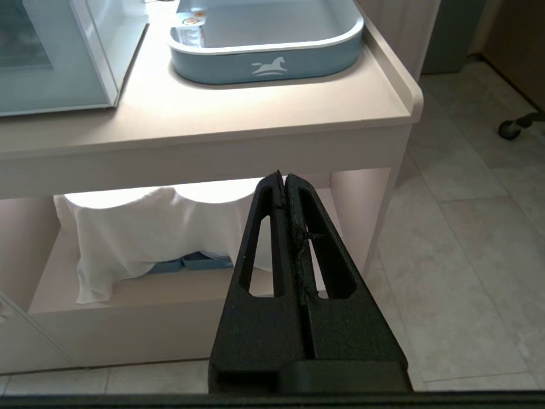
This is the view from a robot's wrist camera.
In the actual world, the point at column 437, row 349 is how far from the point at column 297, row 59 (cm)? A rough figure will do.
~102 centimetres
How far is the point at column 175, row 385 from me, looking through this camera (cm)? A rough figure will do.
~110 centimetres
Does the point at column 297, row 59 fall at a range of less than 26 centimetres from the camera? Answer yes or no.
no
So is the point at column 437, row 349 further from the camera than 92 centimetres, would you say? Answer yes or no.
yes
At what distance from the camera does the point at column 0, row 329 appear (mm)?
~898 millimetres
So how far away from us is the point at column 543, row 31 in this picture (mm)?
~1843 millimetres
